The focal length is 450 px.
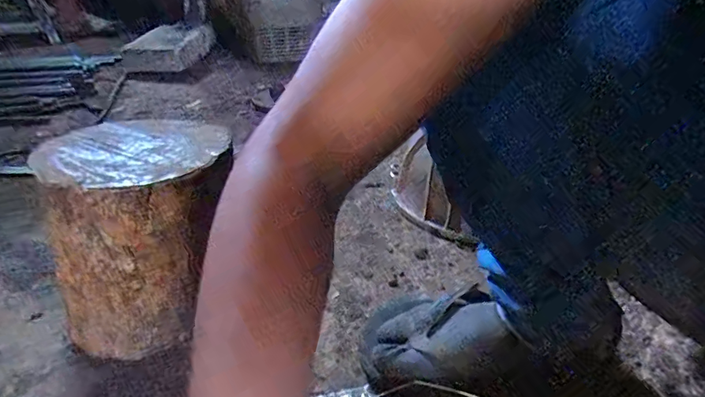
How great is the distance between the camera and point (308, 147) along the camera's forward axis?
11.13 inches

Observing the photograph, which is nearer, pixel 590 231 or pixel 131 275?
pixel 590 231

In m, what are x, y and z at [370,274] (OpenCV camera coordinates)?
(0.024, 0.101, 0.600)

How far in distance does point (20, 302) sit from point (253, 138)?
46.0cm

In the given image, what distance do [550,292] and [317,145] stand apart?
266 mm

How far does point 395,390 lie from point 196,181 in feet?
0.896

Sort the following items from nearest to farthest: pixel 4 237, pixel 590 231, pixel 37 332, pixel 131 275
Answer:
pixel 590 231 → pixel 131 275 → pixel 37 332 → pixel 4 237

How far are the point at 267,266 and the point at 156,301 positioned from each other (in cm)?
24.5

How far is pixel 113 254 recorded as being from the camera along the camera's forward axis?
0.419 metres

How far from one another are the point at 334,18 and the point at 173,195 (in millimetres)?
237

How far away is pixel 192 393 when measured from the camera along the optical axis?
8.71 inches

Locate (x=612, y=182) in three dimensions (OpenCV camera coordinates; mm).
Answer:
(207, -13, 358)

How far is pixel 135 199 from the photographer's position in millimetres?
394

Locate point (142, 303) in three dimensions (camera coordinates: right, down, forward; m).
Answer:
(-0.209, 0.104, 0.449)

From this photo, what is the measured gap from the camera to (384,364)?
436 millimetres

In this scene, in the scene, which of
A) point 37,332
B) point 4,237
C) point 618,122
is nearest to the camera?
point 618,122

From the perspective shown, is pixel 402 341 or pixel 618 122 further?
pixel 402 341

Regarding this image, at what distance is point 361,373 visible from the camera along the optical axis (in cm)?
46.5

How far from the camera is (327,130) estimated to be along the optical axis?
278 mm

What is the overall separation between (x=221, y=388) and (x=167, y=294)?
26.1 centimetres

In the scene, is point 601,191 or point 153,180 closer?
point 601,191

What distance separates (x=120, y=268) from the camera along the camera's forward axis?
426mm

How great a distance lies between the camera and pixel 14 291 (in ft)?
1.863
